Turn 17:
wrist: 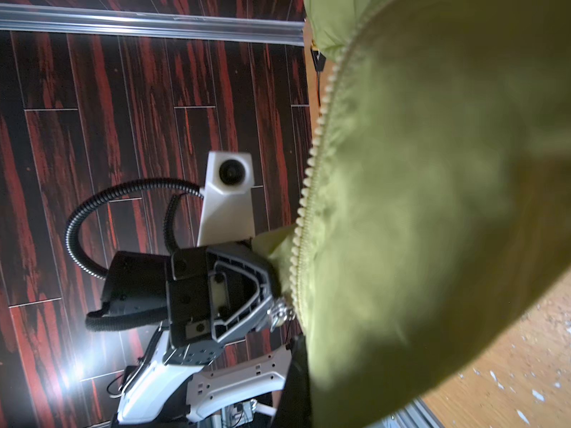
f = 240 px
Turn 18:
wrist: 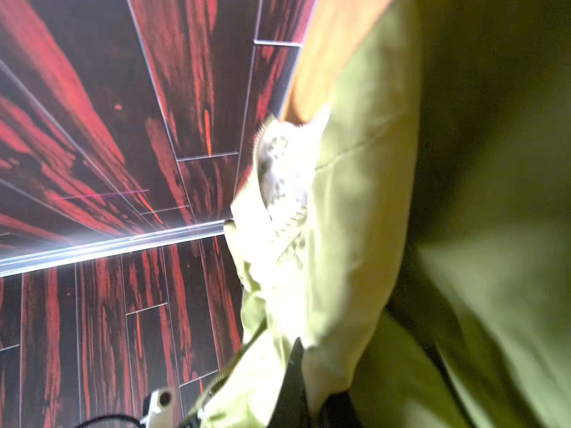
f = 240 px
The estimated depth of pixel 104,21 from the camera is 226 millimeters.
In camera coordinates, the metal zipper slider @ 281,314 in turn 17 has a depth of 170 millimeters.
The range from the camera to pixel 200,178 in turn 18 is 538 millimeters.
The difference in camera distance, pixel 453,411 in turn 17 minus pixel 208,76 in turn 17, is -459 millimeters.
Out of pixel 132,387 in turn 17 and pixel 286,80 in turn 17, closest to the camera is pixel 132,387 in turn 17.
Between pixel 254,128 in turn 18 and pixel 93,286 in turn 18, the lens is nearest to pixel 254,128 in turn 18.
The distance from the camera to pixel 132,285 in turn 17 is 233 millimeters.
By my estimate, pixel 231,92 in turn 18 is 335 millimeters from the camera.
